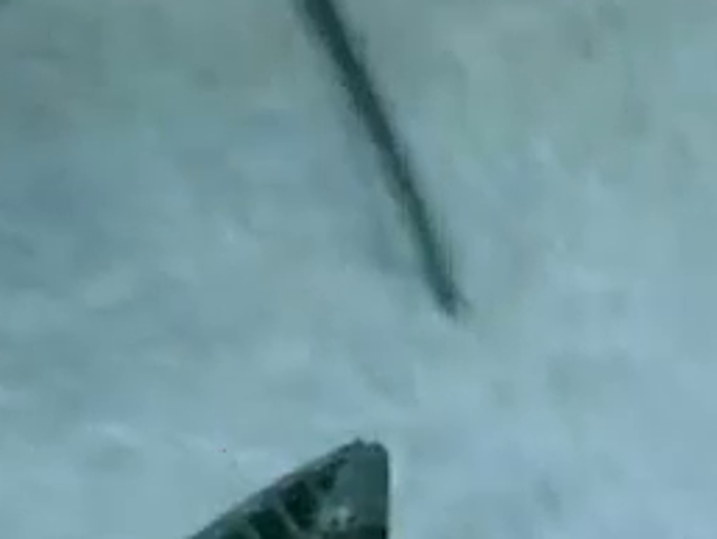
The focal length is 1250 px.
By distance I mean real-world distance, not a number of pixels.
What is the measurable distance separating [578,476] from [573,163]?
0.07 metres

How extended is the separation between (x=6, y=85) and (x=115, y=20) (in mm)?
26

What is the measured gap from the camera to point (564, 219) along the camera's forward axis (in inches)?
10.28

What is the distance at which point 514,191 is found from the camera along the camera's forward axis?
26.3 centimetres

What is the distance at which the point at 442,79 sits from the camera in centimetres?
26.7

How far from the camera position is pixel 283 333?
0.27 metres

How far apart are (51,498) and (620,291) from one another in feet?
0.41

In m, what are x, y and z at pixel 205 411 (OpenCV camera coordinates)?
(-0.032, 0.030, 0.267)

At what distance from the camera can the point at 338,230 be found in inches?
10.46

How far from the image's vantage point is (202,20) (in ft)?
0.89

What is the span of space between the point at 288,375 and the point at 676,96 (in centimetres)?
10.1

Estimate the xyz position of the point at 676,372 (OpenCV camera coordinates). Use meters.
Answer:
(0.066, 0.022, 0.258)

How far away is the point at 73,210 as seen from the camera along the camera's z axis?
0.891ft

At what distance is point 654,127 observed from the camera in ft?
0.86

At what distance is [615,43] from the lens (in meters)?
0.26

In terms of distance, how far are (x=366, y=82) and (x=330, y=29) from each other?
14 millimetres

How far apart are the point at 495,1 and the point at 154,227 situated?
0.09 m

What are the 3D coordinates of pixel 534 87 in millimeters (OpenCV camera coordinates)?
(37, -39, 265)
